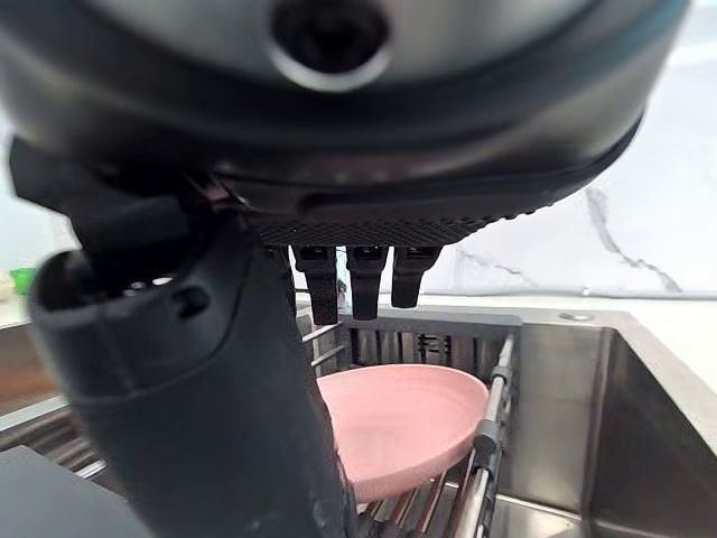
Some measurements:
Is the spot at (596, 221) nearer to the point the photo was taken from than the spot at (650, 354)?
No
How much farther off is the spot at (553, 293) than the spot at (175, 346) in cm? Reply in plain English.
Roughly 39.1cm.
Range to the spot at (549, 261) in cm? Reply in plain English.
Maybe 44.4cm.
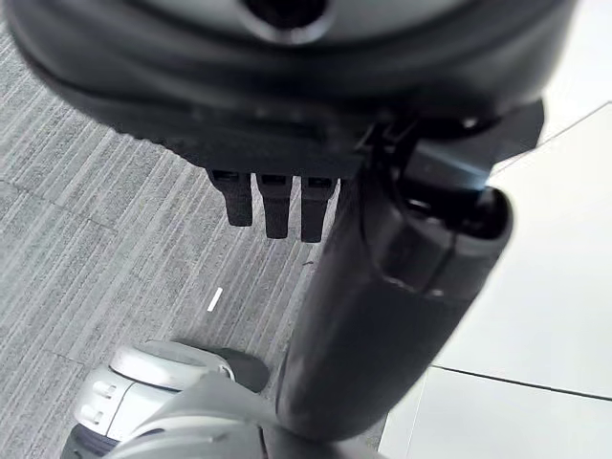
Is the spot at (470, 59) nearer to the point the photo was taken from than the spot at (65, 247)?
Yes
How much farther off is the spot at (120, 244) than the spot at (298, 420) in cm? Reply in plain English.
Roughly 49.6cm.
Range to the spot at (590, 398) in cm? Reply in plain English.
Maybe 28.5cm.
